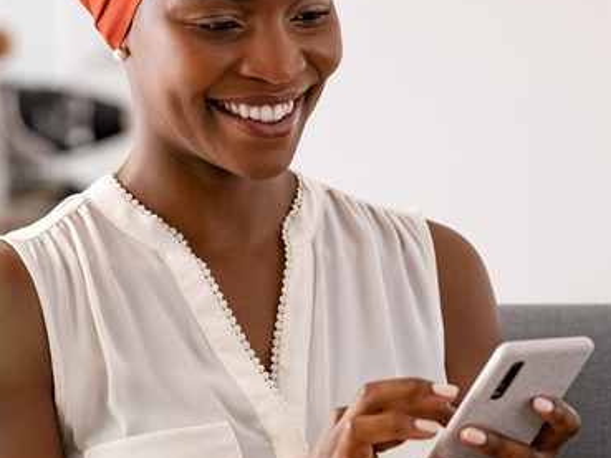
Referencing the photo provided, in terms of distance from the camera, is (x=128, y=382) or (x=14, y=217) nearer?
(x=128, y=382)

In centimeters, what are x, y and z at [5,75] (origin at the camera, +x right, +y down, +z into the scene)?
(-112, -58, 611)

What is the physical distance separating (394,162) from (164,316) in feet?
5.54

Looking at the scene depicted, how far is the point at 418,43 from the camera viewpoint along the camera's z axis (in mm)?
3267

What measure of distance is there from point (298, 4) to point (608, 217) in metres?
2.30

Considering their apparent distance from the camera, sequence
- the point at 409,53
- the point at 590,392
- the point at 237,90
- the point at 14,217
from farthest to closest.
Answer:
the point at 14,217 > the point at 409,53 > the point at 590,392 > the point at 237,90

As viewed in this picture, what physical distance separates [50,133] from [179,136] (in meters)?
4.28

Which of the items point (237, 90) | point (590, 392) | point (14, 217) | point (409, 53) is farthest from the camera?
point (14, 217)

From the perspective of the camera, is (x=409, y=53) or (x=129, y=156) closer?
(x=129, y=156)

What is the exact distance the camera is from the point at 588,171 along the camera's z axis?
11.8 ft

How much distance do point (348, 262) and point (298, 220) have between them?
67 millimetres

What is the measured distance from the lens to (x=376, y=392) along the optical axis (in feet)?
3.92

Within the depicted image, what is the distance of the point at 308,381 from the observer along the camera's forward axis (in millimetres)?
1576

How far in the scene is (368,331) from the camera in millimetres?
1648

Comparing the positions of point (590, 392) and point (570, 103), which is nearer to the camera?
point (590, 392)

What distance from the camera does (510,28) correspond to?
3433mm

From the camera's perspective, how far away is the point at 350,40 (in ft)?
10.5

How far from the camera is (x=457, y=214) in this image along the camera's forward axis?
3.37 meters

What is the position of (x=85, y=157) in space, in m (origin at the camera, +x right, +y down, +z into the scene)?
(-0.83, -0.27, 6.17)

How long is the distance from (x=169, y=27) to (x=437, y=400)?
1.47 feet

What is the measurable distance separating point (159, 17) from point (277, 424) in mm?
392

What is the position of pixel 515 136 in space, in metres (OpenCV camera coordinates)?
(0.44, -0.19, 3.44)

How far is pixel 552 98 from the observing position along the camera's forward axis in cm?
355
